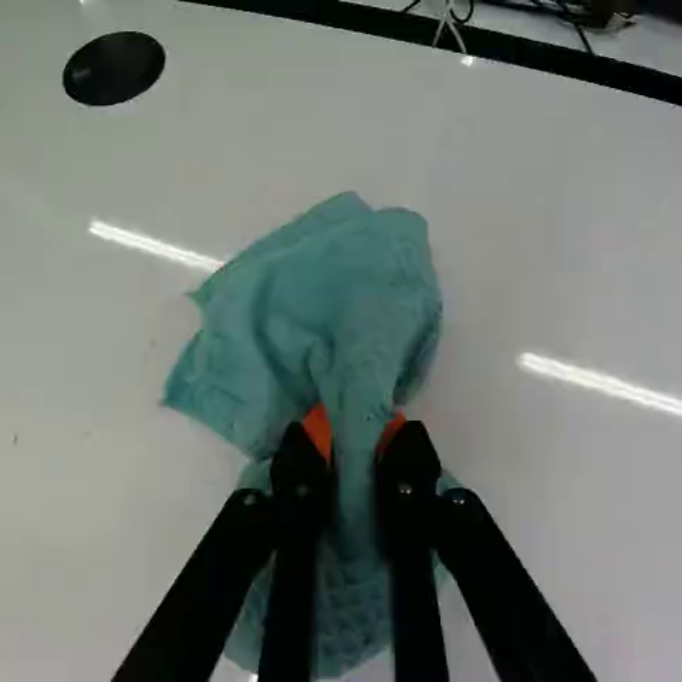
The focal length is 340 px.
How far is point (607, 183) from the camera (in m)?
0.25
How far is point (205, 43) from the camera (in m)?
0.29
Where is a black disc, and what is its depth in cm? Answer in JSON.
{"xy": [115, 67], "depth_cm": 28.7}
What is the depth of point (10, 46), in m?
0.30
